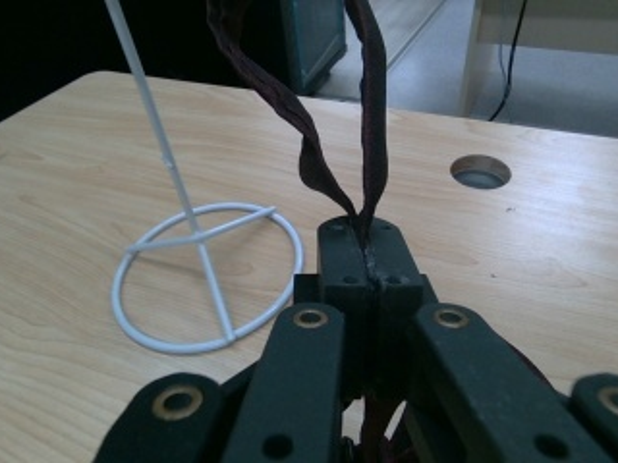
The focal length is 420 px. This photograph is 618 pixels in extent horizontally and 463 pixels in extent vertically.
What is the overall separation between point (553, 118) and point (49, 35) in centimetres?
160.0

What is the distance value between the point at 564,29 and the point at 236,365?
134.1 cm

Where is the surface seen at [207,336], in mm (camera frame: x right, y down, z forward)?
(-63, 66, 264)

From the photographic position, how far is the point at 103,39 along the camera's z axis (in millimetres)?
1007

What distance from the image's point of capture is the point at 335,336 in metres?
0.067

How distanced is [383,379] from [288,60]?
5.606 ft

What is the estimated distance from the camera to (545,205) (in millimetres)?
314

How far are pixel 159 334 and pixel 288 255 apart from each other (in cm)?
10.1

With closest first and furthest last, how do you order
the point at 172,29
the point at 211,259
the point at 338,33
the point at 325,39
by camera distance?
the point at 211,259, the point at 172,29, the point at 325,39, the point at 338,33

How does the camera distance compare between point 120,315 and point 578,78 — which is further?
point 578,78

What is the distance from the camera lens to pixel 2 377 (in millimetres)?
261

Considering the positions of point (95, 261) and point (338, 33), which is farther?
point (338, 33)

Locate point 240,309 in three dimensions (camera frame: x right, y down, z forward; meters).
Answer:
(-0.045, 0.051, 0.276)

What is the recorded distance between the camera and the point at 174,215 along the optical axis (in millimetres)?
354

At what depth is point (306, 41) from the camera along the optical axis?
179.1cm

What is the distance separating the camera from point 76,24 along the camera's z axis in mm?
940

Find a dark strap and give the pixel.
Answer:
(367, 116)

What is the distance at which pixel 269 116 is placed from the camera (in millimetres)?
457
